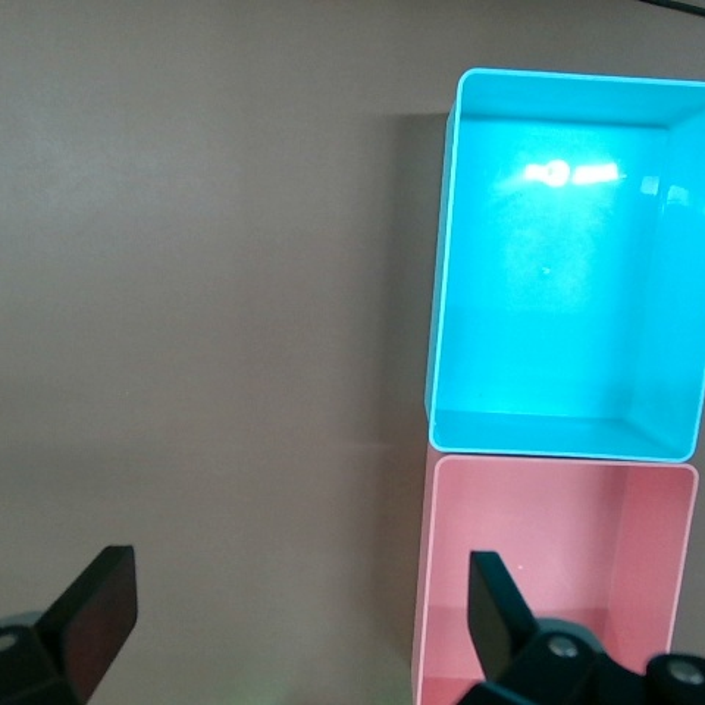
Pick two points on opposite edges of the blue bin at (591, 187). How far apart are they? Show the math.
Real size: about 32.1 cm
Edges: (572, 456), (603, 76)
Size in the image = sqrt((603 - 572)^2 + (456 - 76)^2) = 381 px
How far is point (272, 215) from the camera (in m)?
0.567
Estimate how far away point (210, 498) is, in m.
0.617
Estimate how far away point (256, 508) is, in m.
0.619
